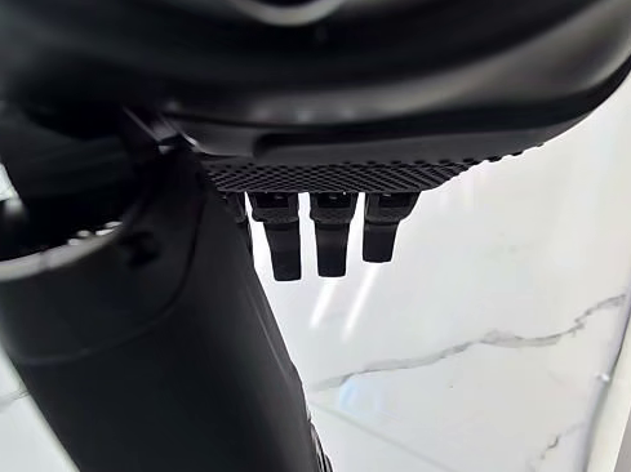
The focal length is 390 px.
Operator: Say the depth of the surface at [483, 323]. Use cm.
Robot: around 49.3 centimetres
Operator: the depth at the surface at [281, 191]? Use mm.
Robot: around 105 millimetres
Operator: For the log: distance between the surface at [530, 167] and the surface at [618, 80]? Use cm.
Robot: around 50.9 centimetres
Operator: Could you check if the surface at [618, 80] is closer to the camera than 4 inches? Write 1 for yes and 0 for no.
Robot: 1
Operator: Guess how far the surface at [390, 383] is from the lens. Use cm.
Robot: around 49.9 centimetres
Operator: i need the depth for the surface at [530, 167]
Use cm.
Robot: around 51.8 centimetres
